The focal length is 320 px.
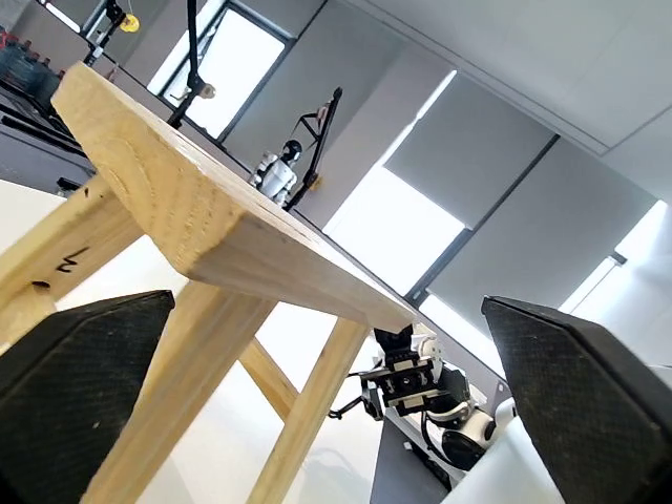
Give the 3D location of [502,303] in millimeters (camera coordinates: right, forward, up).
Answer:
(47, 90, -8)

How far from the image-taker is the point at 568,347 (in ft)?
0.21

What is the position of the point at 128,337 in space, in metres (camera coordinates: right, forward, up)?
(-0.051, 0.079, -0.015)

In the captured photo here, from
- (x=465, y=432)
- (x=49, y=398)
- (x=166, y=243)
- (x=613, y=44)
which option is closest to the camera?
(x=49, y=398)

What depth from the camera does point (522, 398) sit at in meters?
0.08

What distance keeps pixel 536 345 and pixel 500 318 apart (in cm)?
1.8

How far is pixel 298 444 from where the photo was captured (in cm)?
25.2

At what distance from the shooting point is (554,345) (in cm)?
6.8

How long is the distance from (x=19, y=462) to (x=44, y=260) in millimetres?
166

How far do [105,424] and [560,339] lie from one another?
102mm

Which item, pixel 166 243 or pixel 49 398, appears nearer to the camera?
pixel 49 398

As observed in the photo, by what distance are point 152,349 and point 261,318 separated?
72mm

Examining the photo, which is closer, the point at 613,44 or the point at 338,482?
the point at 338,482

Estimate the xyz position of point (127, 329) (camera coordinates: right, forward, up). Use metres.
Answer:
(-0.051, 0.078, -0.013)

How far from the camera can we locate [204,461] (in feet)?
1.06

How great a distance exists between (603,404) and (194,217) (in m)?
0.09

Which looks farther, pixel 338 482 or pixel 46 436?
pixel 338 482

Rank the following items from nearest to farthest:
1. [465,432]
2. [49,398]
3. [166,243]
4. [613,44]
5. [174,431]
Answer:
[49,398], [166,243], [174,431], [465,432], [613,44]

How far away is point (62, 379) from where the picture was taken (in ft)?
0.20

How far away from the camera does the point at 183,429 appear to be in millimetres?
160

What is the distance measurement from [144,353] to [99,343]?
0.055 feet

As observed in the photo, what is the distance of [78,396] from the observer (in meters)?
0.07

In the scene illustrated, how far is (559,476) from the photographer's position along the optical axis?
0.215 feet
